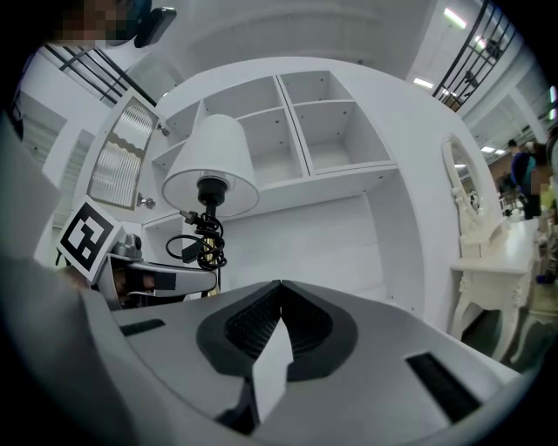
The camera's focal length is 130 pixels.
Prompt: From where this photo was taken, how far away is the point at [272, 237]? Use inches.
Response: Around 23.1 inches.

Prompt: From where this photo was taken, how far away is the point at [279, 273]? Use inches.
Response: Around 22.1 inches.

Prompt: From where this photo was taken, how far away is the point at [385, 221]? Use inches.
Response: Around 16.8 inches.

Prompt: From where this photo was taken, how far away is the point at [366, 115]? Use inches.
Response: Around 13.6 inches.

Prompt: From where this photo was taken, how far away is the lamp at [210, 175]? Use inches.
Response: Around 7.5 inches.

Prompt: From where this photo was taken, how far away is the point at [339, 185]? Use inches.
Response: Around 15.6 inches.

